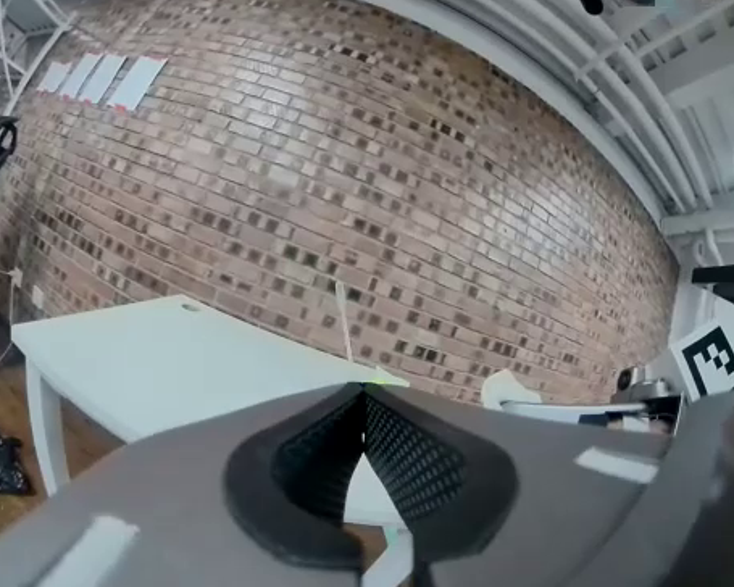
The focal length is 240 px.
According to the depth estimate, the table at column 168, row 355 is 40 cm from the camera.
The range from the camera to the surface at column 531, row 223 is 99 cm.
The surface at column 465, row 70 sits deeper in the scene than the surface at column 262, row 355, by 24 cm.
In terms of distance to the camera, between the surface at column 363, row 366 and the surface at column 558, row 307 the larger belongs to the surface at column 558, row 307.
